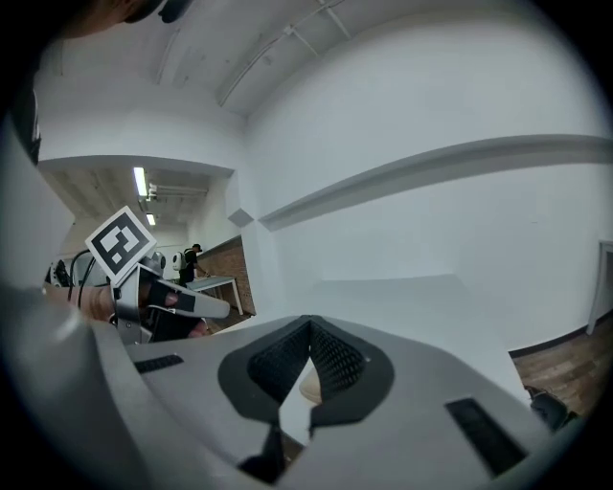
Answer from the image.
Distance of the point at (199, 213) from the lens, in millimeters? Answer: 3658 mm or so.
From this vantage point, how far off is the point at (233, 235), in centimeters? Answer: Approximately 226.0 cm.
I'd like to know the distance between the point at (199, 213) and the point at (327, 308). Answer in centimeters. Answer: Just about 461.4 cm.
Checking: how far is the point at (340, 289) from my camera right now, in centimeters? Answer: Its depth is about 100.9 cm.
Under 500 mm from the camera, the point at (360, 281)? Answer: nope
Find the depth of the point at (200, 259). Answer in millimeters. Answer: Approximately 4448 mm.
